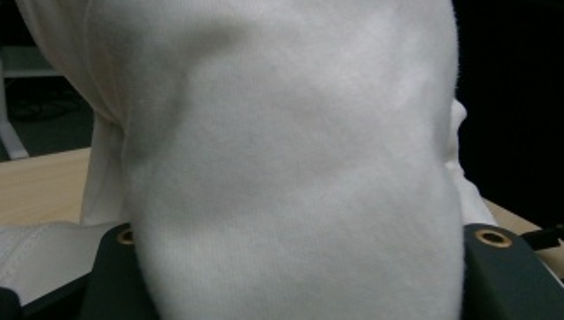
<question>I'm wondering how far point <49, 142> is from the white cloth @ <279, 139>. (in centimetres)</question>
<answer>195.4 cm</answer>
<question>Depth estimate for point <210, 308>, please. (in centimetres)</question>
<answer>5.7 cm</answer>
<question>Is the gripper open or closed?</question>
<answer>Open</answer>
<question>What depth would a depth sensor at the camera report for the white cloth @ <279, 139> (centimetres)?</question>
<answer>5.9 cm</answer>
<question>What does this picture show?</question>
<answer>A close-up of white fabric fills most of the view between two dark gripper fingers, with a light wooden surface and a dark background behind it.</answer>
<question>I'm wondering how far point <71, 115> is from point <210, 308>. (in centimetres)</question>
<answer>223.0 cm</answer>
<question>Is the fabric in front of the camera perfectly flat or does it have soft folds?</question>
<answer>It has soft folds</answer>
